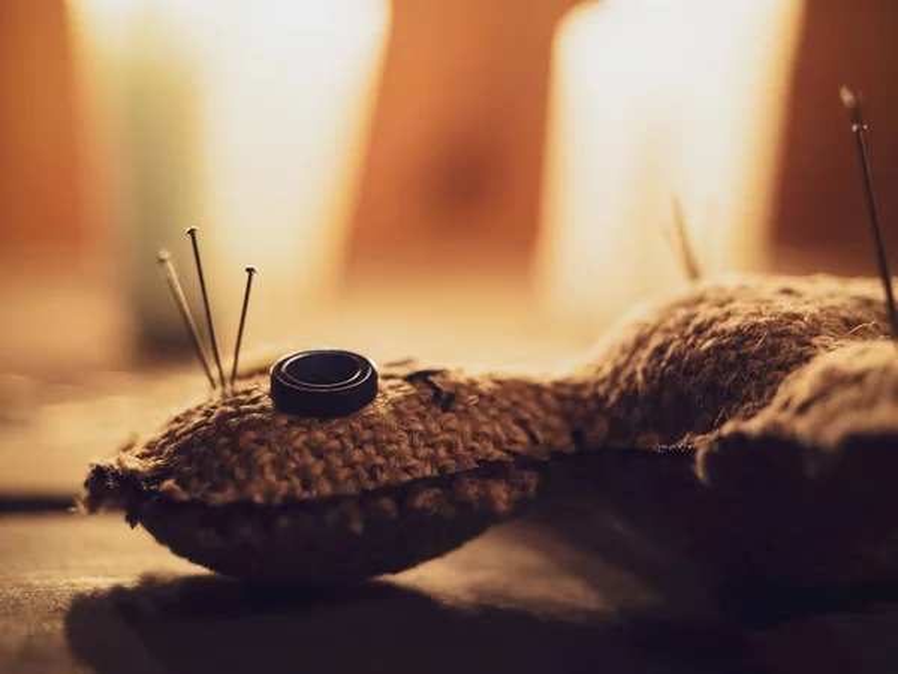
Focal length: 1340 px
The black ring at (x=322, y=384) to the long metal pin at (x=207, y=306), how far, in meters? No need to be exact. Leave out the unit. -> 0.02
what is distance of the black ring at (x=322, y=384) to the camera
(Unit: meters) No need to be exact. Leave out the unit. -> 0.19
What depth would a depth sensor at the camera report for the long metal pin at (x=207, y=306), in meters? No need to be exact. Leave out the unit. -> 0.19
